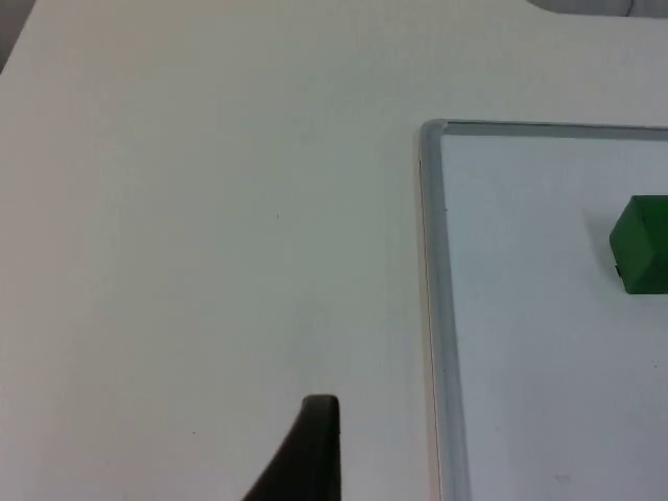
(1) Report the depth value at point (480, 142). Use metres.
Solution: 0.533
(2) Say the depth of the green cube at (642, 244). Use metres.
Solution: 0.423
(3) How far are point (209, 247) and the green cube at (642, 244) from each other in metres?
Solution: 0.295
